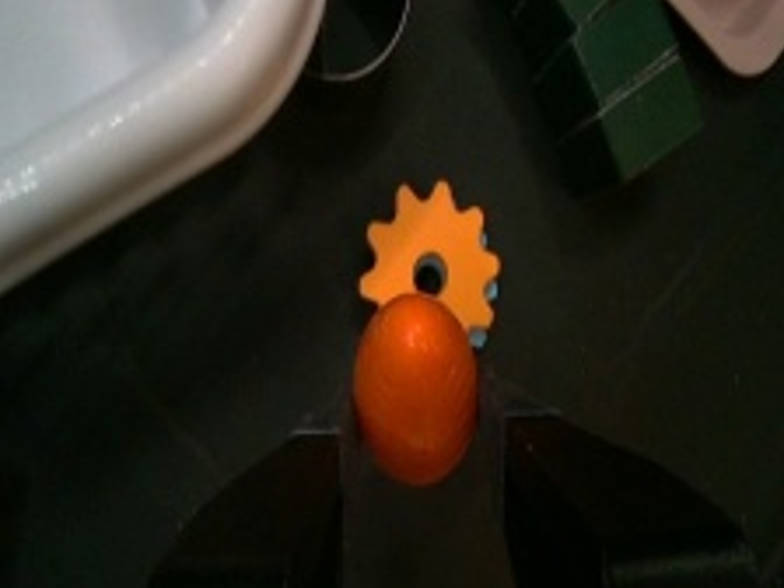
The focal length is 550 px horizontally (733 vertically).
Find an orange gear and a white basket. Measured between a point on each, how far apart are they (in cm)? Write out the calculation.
Orange gear: pixel (432, 232), depth: about 19.6 cm
White basket: pixel (99, 68), depth: about 20.0 cm
Difference in the image plane: about 13.0 cm
Depth difference = 20.0 - 19.6 = 0.4 cm
Total distance = sqrt(difference in the image plane^2 + depth difference^2) = sqrt(13.0^2 + 0.4^2) = 13.0 cm
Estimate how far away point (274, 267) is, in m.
0.21
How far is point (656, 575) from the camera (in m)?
0.07
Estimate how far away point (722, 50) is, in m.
0.21
